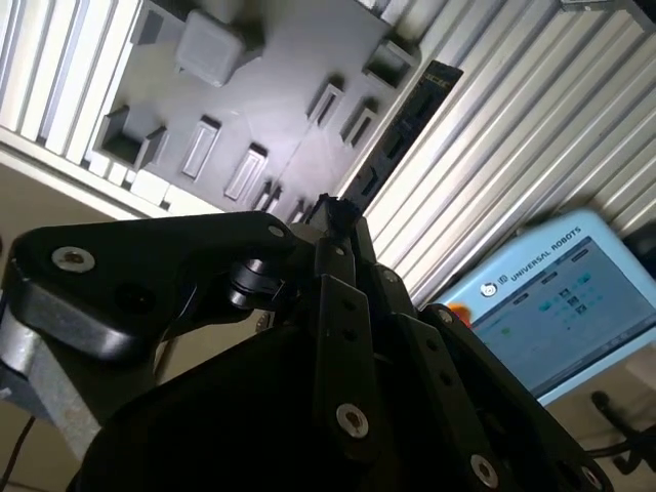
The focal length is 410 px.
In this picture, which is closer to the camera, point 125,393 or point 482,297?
point 125,393

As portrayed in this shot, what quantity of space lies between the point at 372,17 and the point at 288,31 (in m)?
0.068

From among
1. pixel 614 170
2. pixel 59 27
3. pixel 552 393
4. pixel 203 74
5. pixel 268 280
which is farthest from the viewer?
pixel 552 393

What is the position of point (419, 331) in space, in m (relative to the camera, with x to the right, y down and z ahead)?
(0.022, 0.020, 0.094)

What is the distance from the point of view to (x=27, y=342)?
6.8cm

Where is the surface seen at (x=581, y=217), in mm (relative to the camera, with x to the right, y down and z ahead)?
(241, -26, 381)

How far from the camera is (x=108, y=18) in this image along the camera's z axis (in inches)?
12.62

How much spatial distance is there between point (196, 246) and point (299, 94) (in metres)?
0.287

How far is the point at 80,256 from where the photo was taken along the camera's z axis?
0.236ft

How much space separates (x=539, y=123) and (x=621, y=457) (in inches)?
89.86

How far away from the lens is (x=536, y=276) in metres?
0.415

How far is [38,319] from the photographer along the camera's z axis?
0.215 feet

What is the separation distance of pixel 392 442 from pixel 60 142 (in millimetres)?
412

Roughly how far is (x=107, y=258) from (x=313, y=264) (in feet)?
0.170

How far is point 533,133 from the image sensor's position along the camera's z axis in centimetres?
37.2

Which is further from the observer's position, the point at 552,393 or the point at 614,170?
the point at 552,393

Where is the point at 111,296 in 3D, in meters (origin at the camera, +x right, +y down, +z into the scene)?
(-0.036, 0.009, 0.068)

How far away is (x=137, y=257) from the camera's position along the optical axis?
78 millimetres

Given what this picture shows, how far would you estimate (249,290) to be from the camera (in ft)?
0.347

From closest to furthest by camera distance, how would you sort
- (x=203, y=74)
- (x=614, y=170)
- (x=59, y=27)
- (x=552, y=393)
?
1. (x=203, y=74)
2. (x=59, y=27)
3. (x=614, y=170)
4. (x=552, y=393)

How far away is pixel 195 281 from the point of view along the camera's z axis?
0.090 m

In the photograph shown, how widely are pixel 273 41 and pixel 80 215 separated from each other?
0.259 metres
